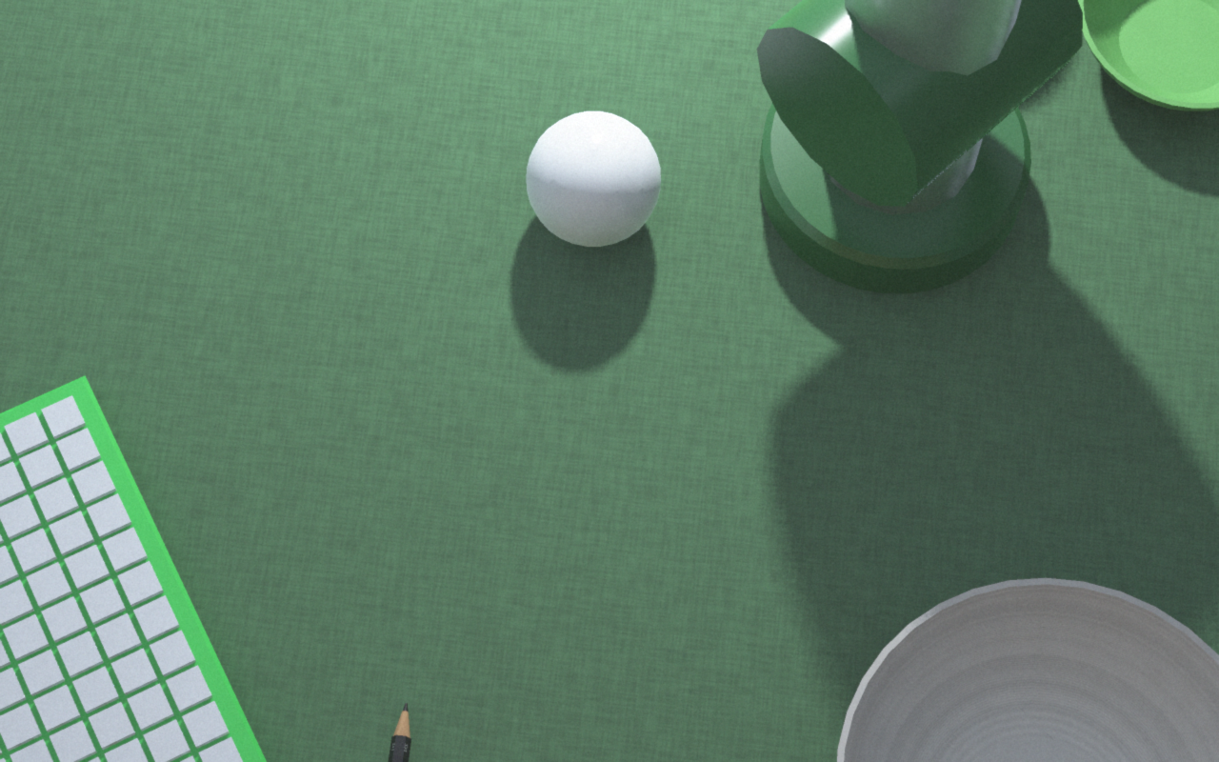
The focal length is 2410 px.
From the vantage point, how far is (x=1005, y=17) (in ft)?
3.42

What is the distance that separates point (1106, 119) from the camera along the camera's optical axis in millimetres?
1243

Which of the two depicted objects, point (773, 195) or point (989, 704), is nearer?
point (989, 704)

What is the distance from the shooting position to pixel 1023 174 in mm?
1190

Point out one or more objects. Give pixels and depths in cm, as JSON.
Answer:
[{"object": "ball", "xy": [593, 179], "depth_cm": 115.6}]

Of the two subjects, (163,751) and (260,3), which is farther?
(260,3)

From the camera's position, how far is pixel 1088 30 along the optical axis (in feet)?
4.02

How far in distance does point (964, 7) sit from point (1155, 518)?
285mm

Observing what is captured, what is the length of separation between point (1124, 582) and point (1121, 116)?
25.5 cm

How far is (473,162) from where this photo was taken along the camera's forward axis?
48.47 inches

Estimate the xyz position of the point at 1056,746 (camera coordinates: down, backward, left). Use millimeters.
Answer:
(167, -1102, -205)

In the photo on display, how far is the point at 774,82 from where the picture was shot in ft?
3.68

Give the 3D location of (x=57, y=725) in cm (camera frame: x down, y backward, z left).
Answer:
(15.6, -109.1, 25.0)

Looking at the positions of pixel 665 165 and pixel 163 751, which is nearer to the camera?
pixel 163 751

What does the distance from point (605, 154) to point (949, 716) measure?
1.021 ft

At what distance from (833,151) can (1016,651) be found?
0.25 metres

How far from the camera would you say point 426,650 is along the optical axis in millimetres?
1124

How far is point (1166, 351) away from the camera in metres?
1.19
